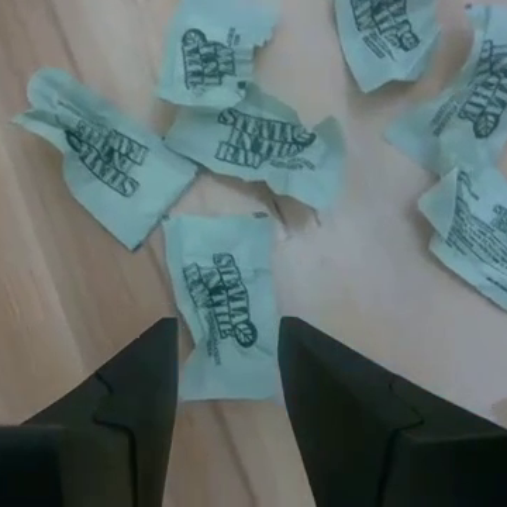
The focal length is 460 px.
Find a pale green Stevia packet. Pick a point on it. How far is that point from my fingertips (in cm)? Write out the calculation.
Where the fingertips would meet: pixel (229, 333), depth ≈ 10.9 cm
Pale green Stevia packet: pixel (130, 178), depth ≈ 15.4 cm
Ahead = object depth - fingertip depth = 15.4 - 10.9 = 4.5 cm
Right of the fingertips ≈ -2.9 cm
Down from the fingertips ≈ -4.4 cm
Total distance = √(ahead² + right² + down²) = √(4.5² + (-2.9)² + (-4.4)²) = 6.9 cm
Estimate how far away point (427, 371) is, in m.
0.141
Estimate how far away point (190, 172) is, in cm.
15.3
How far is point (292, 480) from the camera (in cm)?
13.8
